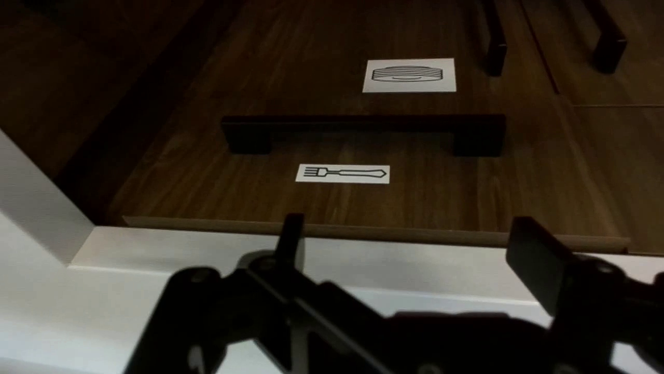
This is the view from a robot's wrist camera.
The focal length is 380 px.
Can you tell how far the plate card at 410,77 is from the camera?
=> It's 389 mm away.
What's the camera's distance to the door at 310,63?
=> 432 mm, roughly.
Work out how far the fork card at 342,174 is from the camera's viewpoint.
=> Its depth is about 295 mm.
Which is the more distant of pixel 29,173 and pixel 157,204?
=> Farther: pixel 157,204
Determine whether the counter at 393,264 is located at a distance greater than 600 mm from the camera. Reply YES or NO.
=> NO.
